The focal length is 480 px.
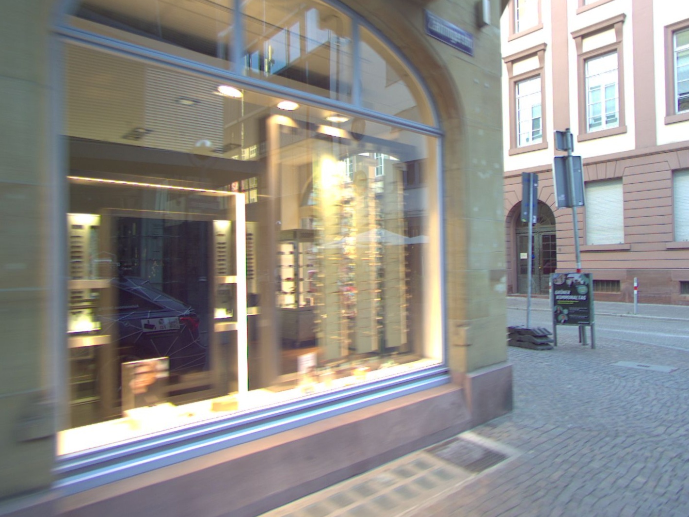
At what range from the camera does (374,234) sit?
4259 millimetres

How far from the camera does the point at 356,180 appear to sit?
4238 mm

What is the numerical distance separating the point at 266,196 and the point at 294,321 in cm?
518

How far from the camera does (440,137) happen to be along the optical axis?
435 cm

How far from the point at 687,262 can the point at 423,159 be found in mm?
13829

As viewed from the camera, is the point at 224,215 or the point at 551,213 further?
the point at 551,213

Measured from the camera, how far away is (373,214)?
410 centimetres

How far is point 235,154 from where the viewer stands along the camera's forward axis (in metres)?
7.54

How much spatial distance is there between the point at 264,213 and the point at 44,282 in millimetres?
1635

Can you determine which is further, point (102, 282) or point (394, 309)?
point (394, 309)

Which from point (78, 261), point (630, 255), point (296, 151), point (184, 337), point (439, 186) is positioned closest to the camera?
point (78, 261)

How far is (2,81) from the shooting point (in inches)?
80.9

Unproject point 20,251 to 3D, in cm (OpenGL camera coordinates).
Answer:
(-141, 3, -211)

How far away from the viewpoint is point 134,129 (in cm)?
610

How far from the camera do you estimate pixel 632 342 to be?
27.4 feet

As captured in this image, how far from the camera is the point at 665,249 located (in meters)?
14.9

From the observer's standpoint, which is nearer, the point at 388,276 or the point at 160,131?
the point at 388,276

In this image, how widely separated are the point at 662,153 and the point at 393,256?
47.5 ft

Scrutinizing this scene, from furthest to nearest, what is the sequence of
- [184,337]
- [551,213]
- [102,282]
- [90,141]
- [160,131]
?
[551,213] > [184,337] > [90,141] > [160,131] > [102,282]

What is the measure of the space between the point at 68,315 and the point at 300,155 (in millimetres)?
6752

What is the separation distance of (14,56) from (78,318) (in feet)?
4.73

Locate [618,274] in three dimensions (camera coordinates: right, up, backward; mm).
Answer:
(9133, -510, -15934)

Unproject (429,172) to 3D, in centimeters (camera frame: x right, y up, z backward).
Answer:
(81, 80, -462)
